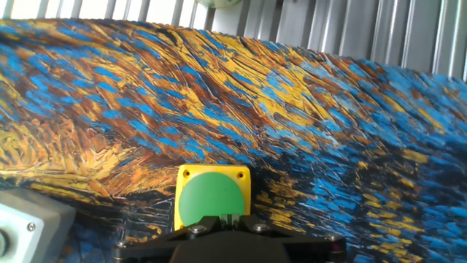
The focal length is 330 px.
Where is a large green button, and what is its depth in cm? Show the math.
Position in the image: (211, 197)
Edges: (179, 202), (240, 190)
Apparent span = √((240 − 179)² + (202 − 190)²) = 62 px
True span ≈ 5.6 cm
Depth = focal length × true span ÷ apparent span = 330 × 5.6 ÷ 62 = 29.8 cm
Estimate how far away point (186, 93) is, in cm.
39.3
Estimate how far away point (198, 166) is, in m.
0.32
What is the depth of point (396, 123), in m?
0.40
